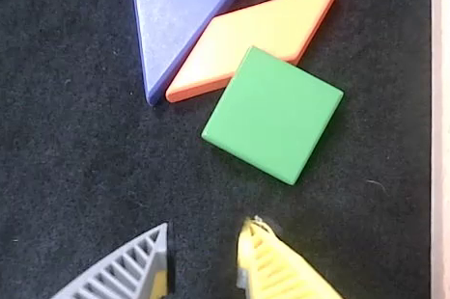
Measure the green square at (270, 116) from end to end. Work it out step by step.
Physical size ≈ 3.4 cm
Edge pixels: (247, 161), (296, 68)
Apparent size = √((296 − 247)² + (161 − 68)²) = 105 px
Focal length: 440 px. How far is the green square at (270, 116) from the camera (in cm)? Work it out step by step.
Distance from the camera = focal length × physical size ÷ apparent size = 440 × 3.4 ÷ 105 = 14.2 cm
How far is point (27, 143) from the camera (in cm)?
16.6
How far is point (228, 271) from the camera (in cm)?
14.8
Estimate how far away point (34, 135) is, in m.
0.166
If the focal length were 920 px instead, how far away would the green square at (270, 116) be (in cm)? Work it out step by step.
Distance from the camera = focal length × physical size ÷ apparent size = 920 × 3.4 ÷ 105 = 29.8 cm
